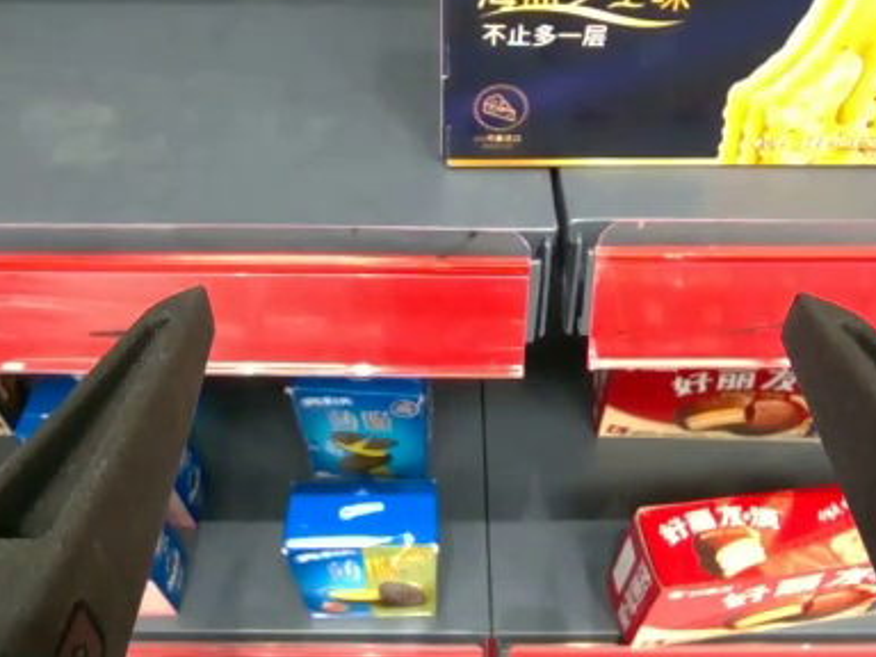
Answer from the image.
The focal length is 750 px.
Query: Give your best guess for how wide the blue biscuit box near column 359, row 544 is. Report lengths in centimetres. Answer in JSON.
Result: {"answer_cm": 9.7}
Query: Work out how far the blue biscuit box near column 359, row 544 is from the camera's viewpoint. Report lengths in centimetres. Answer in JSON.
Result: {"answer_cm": 47.0}
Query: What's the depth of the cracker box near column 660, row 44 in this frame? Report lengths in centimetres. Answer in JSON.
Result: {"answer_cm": 21.9}
